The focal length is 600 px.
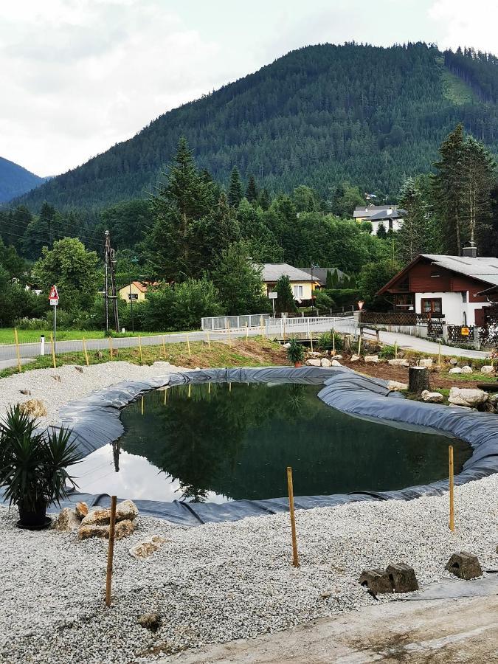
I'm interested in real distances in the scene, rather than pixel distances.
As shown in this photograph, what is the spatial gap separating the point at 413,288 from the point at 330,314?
17.4 meters

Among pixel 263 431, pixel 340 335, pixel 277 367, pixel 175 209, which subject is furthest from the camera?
pixel 175 209

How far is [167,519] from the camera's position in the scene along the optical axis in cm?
1135

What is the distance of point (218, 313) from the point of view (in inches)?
1865

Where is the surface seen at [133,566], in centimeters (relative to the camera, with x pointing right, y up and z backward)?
(-161, -326, -830)

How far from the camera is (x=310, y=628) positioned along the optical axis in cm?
682

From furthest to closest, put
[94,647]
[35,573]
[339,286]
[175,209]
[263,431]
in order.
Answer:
[339,286]
[175,209]
[263,431]
[35,573]
[94,647]

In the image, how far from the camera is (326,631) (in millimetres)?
6734

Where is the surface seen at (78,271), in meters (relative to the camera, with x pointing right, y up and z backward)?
(-20.61, 7.27, -72.19)

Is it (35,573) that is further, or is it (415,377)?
(415,377)

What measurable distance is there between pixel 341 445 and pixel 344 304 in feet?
168

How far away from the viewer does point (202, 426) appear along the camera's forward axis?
22.4 m

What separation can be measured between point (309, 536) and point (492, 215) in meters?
58.6

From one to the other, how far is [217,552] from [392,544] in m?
2.71

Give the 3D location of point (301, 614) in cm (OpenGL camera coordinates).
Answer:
(62, -334, -707)

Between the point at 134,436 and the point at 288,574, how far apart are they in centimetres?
1323

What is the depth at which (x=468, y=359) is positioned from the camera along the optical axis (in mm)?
31438

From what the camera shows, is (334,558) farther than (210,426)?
No

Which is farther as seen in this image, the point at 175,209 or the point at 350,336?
the point at 175,209

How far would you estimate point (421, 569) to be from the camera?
837 centimetres

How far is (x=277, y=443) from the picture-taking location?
19.6 m

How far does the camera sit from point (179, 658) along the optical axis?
6.24 metres

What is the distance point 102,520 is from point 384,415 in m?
14.6
